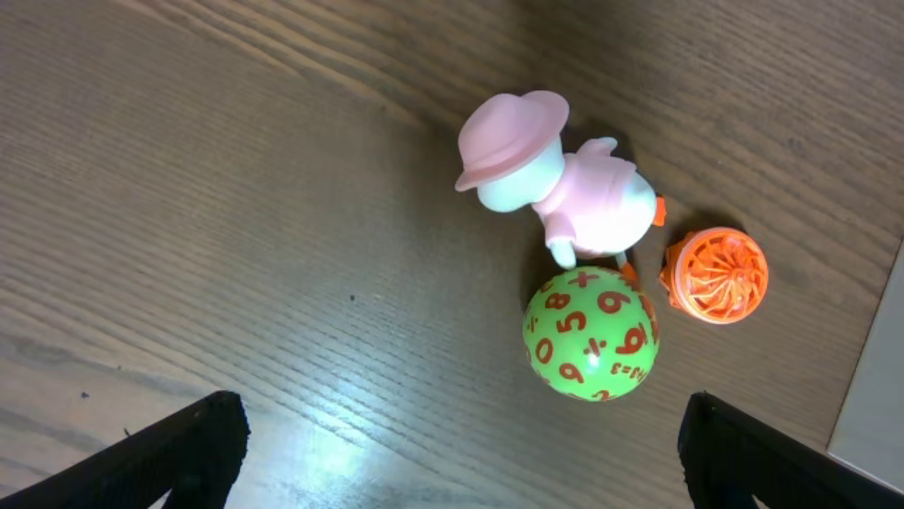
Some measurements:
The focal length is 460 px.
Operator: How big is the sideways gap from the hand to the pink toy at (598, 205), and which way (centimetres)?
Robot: Right by 7.0 centimetres.
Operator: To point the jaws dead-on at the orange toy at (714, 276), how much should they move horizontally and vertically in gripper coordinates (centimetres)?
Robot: Right by 13.9 centimetres, down by 4.5 centimetres.
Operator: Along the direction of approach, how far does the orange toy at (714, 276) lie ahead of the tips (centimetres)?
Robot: Approx. 14.3 centimetres.
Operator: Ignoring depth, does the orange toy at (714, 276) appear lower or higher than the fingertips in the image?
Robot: Higher.
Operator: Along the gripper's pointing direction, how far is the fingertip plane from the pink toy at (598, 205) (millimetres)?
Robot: Approx. 139 millimetres.
